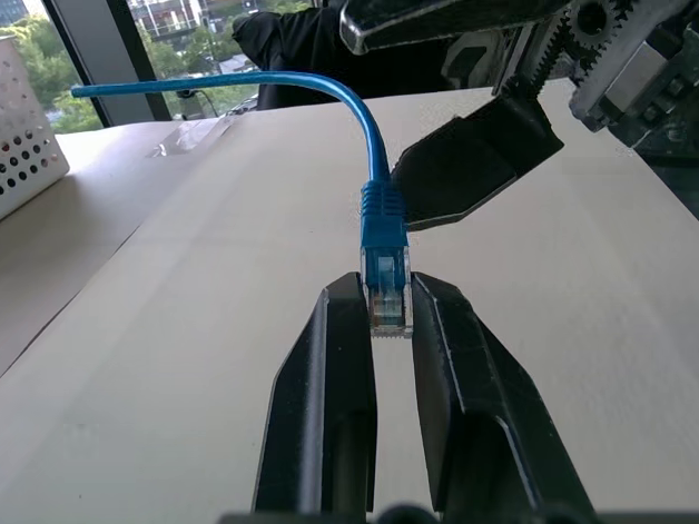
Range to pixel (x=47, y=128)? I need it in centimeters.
42.1
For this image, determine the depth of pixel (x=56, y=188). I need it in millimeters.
440
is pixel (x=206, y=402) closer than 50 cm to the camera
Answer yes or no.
Yes.
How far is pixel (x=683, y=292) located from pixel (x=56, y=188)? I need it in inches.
20.6
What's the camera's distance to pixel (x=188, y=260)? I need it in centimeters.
29.9
